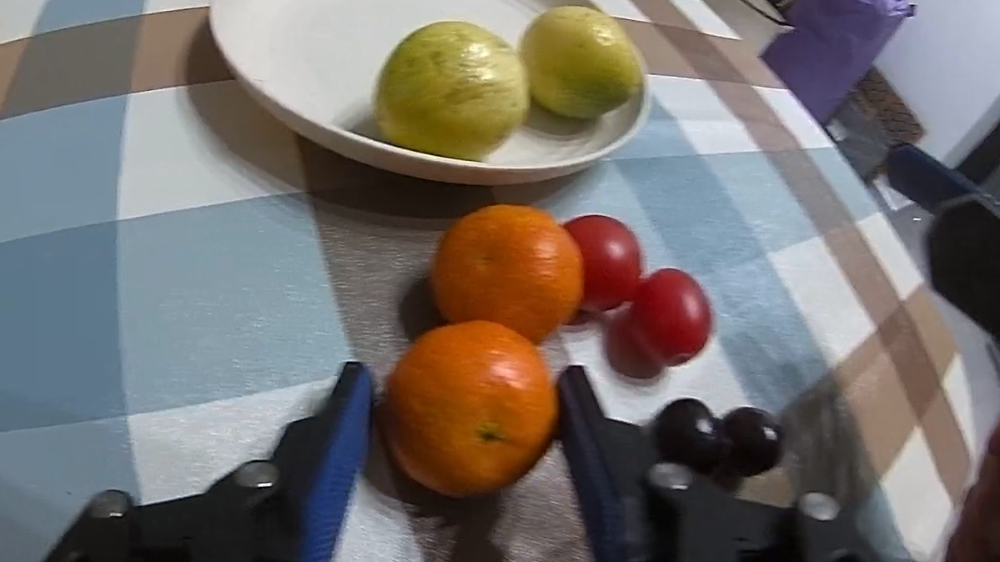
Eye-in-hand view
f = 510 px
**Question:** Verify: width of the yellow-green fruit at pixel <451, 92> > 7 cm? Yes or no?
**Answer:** No.

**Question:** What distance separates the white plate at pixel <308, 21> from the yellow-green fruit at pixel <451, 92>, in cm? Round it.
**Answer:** 11 cm.

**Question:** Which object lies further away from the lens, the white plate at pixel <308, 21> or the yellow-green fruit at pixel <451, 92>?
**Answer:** The white plate.

